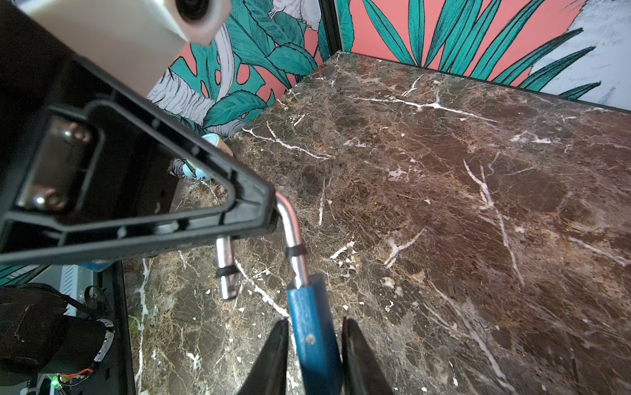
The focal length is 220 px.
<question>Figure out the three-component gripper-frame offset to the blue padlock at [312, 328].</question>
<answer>0.1 cm right, then 2.1 cm up, then 1.4 cm back</answer>
